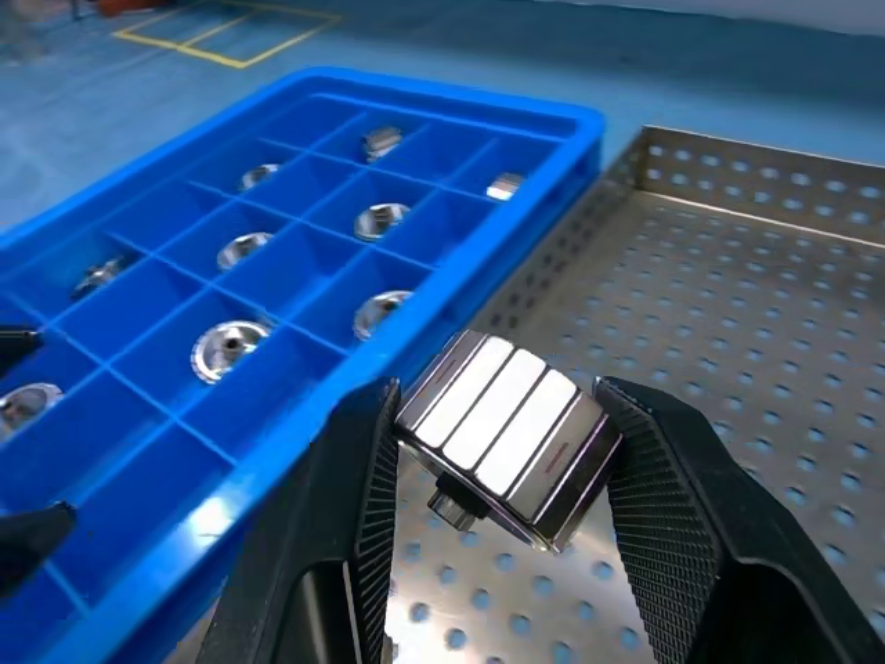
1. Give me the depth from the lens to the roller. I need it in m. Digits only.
0.085
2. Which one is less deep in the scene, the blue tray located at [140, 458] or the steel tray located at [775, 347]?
blue tray
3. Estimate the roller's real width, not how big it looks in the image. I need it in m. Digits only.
0.034
